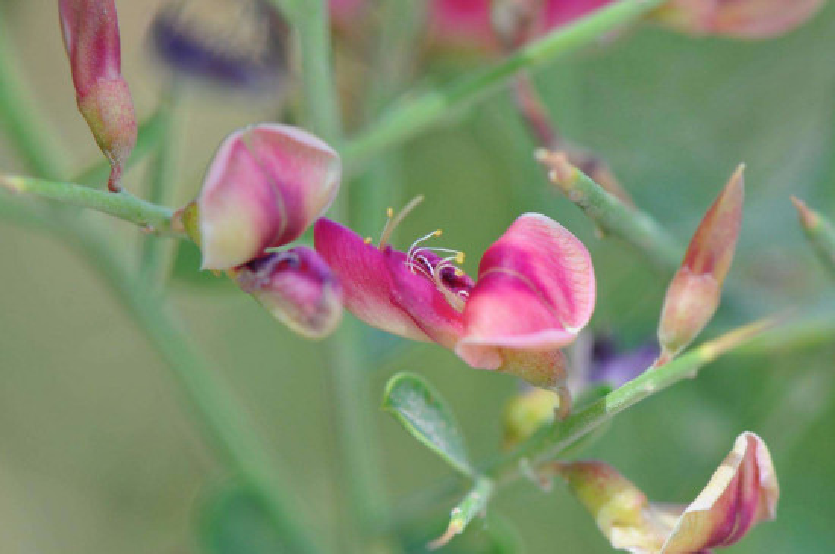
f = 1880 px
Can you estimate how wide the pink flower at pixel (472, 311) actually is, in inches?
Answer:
about 0.3in
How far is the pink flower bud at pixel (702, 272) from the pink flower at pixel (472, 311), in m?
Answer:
about 0.014m
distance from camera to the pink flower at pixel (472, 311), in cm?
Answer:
about 9.0cm
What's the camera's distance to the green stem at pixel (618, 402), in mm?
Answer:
about 92mm
